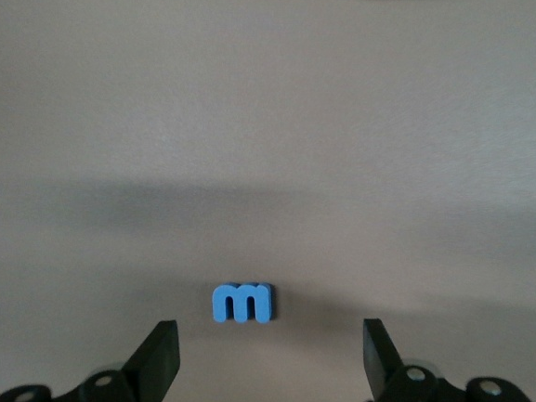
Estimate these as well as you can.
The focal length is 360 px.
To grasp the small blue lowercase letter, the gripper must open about 2.4cm.
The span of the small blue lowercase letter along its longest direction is 3.9cm.
